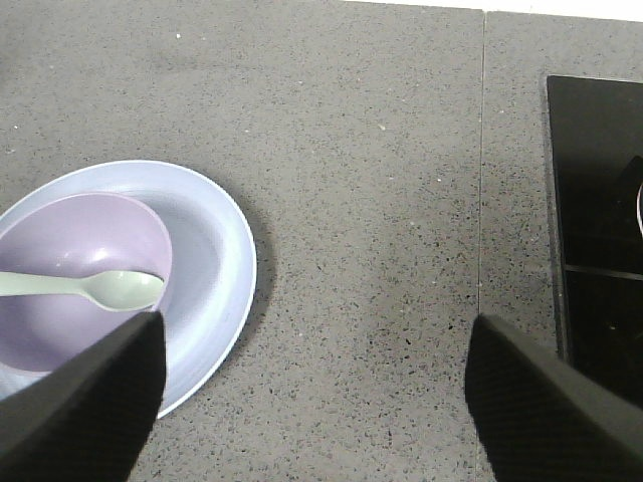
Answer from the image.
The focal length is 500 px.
The distance separating the spoon @ <115, 290> from the fingertips is 288 millimetres.
The picture puts the bowl @ <81, 235> at a depth of 398 millimetres.
Laterally, the bowl @ <81, 235> lies away from the gripper tips by 190 millimetres left.
